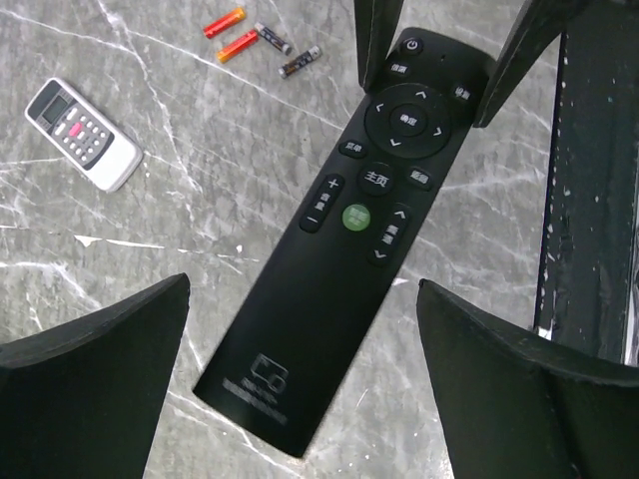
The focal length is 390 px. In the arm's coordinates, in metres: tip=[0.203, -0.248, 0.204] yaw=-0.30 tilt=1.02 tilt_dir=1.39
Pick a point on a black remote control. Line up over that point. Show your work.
Black remote control: at (278, 366)
Where the gripper would land: (302, 288)
Gap right in the picture ≈ 0.001 m
Gap up in the picture ≈ -0.023 m
Picture right, in the arm's axes = (cos(yaw), sin(yaw)) = (cos(-0.30), sin(-0.30)) = (0.955, -0.296)
Picture up, in the arm's axes = (-sin(yaw), cos(yaw)) = (0.296, 0.955)
Move = gap right × picture right + gap up × picture up = 0.001 × (0.955, -0.296) + (-0.023) × (0.296, 0.955) = (-0.006, -0.022) m
Goal = tip + move = (0.203, -0.248) + (-0.006, -0.022) = (0.197, -0.270) m
Length of the move = √((-0.006)² + (-0.022)²) = 0.023 m
Lined up to begin with (within 0.02 m)? 0.023 ≥ 0.02, so no
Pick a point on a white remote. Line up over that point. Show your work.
White remote: at (90, 140)
Where the gripper would land: (302, 288)
Gap right in the picture ≈ -0.254 m
Gap up in the picture ≈ 0.140 m
Picture right, in the arm's axes = (cos(yaw), sin(yaw)) = (cos(-0.30), sin(-0.30)) = (0.955, -0.296)
Picture up, in the arm's axes = (-sin(yaw), cos(yaw)) = (0.296, 0.955)
Move = gap right × picture right + gap up × picture up = -0.254 × (0.955, -0.296) + 0.140 × (0.296, 0.955) = (-0.201, 0.209) m
Goal = tip + move = (0.203, -0.248) + (-0.201, 0.209) = (0.002, -0.039) m
Length of the move = √((-0.201)² + 0.209²) = 0.290 m
Lined up to begin with (within 0.02 m)? 0.290 ≥ 0.02, so no
